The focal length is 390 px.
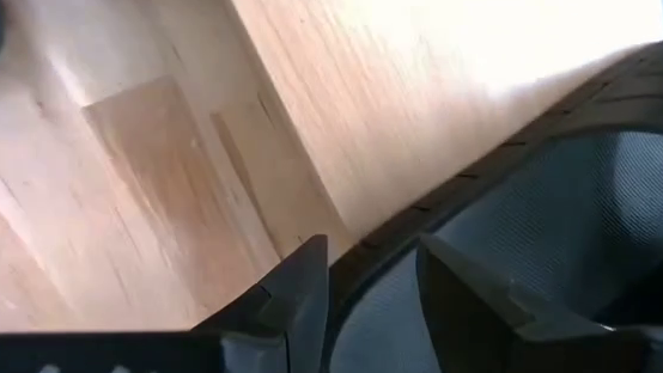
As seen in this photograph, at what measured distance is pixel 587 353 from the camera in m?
0.043

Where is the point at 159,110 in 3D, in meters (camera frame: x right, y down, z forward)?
(-0.074, -0.033, 0.168)

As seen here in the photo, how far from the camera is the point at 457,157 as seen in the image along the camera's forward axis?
0.165 meters

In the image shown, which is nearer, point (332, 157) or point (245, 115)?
point (332, 157)

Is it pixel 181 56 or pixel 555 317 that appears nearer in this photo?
pixel 555 317

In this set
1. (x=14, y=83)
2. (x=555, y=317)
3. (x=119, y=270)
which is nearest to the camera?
(x=555, y=317)

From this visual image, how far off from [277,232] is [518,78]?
0.444 ft

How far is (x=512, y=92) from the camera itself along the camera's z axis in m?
0.172

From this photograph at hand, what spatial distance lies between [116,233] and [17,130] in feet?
0.179

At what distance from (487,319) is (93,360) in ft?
0.188

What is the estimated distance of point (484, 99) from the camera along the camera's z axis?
167mm

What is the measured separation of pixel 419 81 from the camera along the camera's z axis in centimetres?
15.6

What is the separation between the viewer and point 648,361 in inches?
1.41

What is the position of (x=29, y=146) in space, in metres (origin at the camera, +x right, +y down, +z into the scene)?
(-0.120, -0.016, 0.155)

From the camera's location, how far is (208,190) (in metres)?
0.181

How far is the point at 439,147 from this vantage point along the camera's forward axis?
0.532 feet

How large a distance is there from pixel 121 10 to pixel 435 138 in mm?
138

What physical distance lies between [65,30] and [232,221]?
0.103 m

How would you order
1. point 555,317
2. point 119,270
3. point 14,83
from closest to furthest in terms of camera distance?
point 555,317, point 14,83, point 119,270

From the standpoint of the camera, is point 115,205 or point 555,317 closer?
point 555,317

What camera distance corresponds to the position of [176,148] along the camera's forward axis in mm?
173

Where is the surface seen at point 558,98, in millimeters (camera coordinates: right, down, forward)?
(109, -42, 183)

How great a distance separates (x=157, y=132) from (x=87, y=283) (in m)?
0.073
